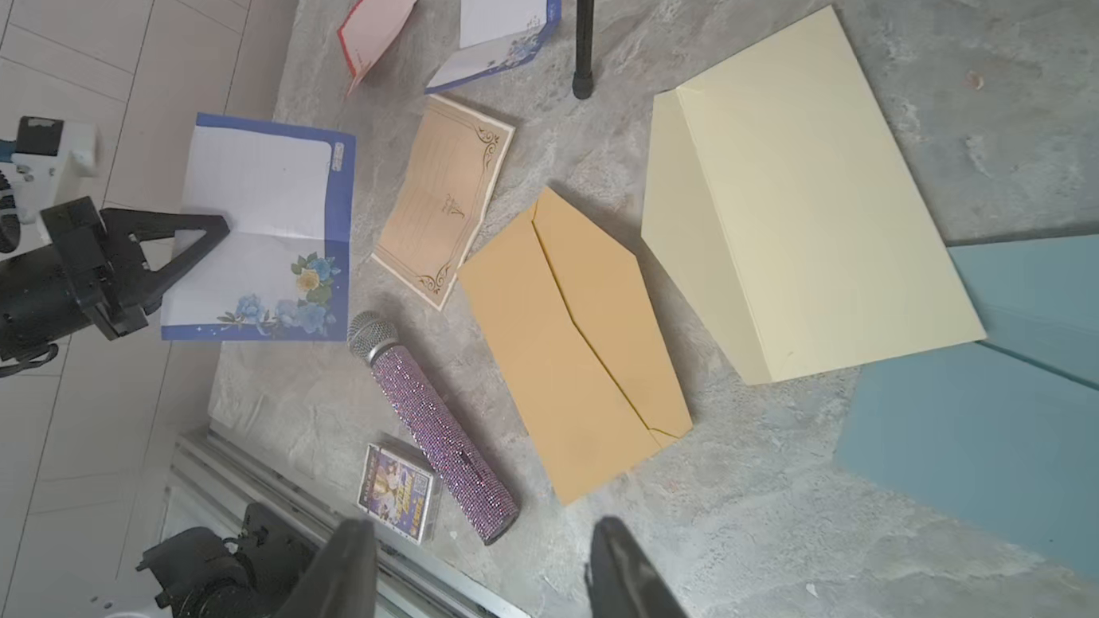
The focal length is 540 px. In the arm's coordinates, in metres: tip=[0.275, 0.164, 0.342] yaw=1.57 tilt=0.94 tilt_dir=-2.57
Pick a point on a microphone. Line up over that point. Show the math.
Microphone: at (439, 432)
Where the gripper would land: (779, 444)
Gap right in the image ≈ -0.263 m
Gap up in the image ≈ 0.000 m
Image right, in the arm's axes = (cos(yaw), sin(yaw)) = (cos(1.57), sin(1.57)) = (0.001, 1.000)
Image up, in the arm's axes = (-sin(yaw), cos(yaw)) = (-1.000, 0.001)
Move = gap right * image right + gap up * image up = -0.263 * (0.001, 1.000) + 0.000 * (-1.000, 0.001) = (0.000, -0.263) m
Goal = tip + move = (0.275, 0.164) + (0.000, -0.263) = (0.275, -0.099) m
Distance to move = sqrt(0.000^2 + (-0.263)^2) = 0.263 m
Lined up to begin with (within 0.02 m)? 0.263 >= 0.02, so no
